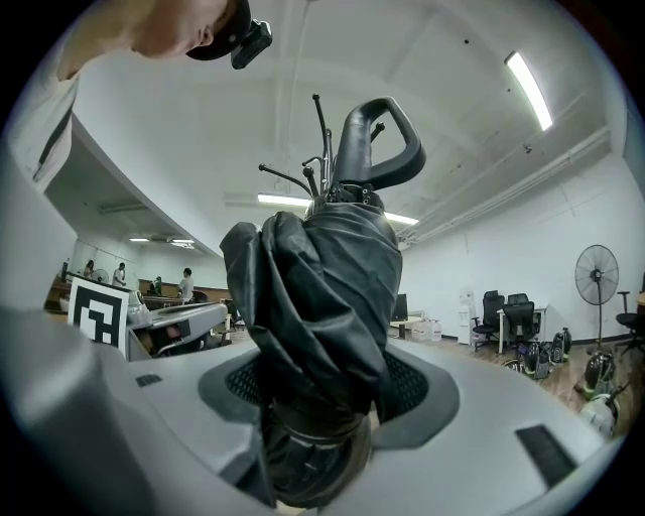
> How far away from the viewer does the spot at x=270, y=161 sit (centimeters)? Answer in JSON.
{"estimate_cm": 262}
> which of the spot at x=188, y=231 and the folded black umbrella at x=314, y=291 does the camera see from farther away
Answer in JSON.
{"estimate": "spot at x=188, y=231"}
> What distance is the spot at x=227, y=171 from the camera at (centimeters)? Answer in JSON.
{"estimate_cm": 266}
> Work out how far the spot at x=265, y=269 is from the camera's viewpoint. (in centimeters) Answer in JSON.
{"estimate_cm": 8}
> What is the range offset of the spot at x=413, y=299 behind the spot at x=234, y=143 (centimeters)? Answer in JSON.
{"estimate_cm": 239}
